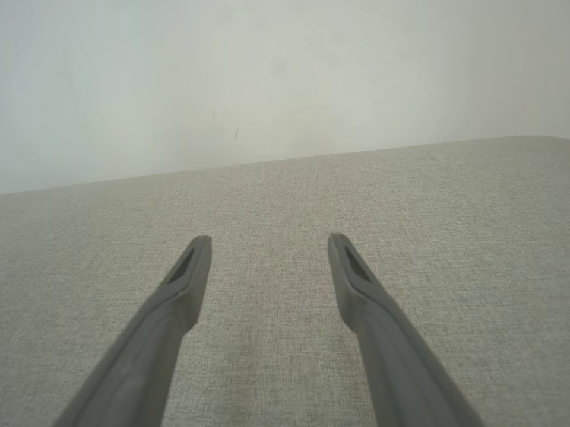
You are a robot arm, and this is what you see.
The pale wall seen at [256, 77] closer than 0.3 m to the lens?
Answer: No.
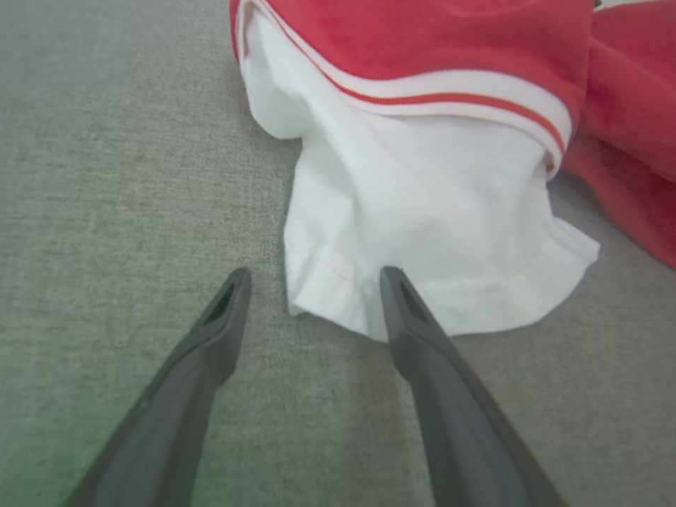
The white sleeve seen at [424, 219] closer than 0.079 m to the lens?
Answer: No.
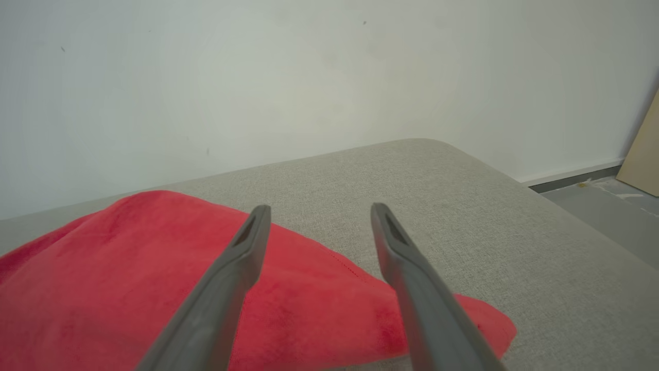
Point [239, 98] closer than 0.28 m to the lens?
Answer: No.
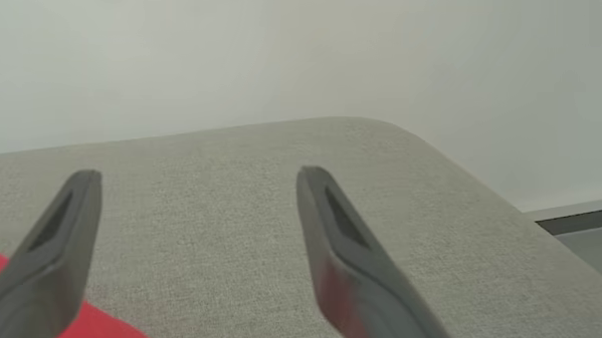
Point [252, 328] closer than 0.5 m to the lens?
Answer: Yes.
